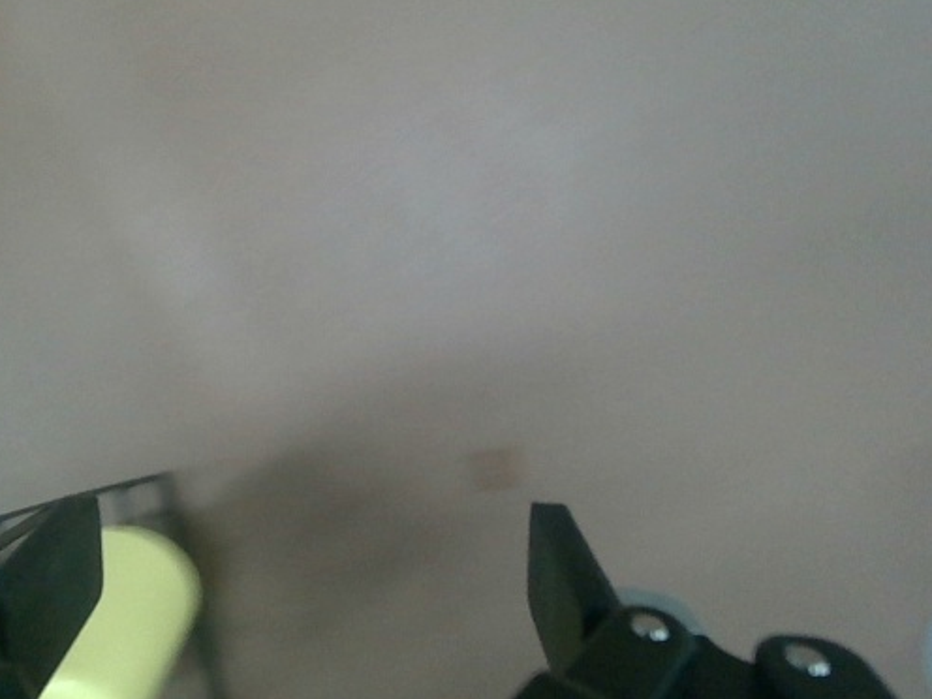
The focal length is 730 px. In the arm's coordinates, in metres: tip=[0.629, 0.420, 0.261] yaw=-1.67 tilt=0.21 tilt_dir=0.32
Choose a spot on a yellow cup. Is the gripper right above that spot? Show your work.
Yellow cup: pixel (130, 626)
Going straight down, the gripper lands at: (387, 389)
Error right in the picture ≈ -0.108 m
Error up in the picture ≈ -0.091 m
Picture right, in the arm's axes = (cos(yaw), sin(yaw)) = (cos(-1.67), sin(-1.67)) = (-0.099, -0.995)
Picture up, in the arm's axes = (-sin(yaw), cos(yaw)) = (0.995, -0.099)
Move = error right · picture right + error up · picture up = -0.108 · (-0.099, -0.995) + (-0.091) · (0.995, -0.099) = (-0.080, 0.116) m
New position = tip + move = (0.629, 0.420) + (-0.080, 0.116) = (0.549, 0.536) m
Length of the move = √((-0.080)² + 0.116²) = 0.141 m
Lined up (within 0.02 m)? 0.141 ≥ 0.02, so no
